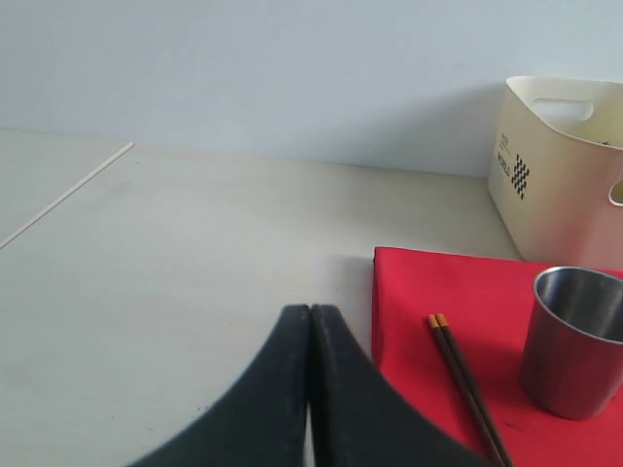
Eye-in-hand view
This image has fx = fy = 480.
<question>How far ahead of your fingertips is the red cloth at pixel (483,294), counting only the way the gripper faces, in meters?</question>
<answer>0.281 meters in the pointing direction.</answer>
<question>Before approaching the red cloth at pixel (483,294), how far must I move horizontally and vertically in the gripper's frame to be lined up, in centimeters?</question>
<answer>Shift 15.5 centimeters right and 15.1 centimeters down.</answer>
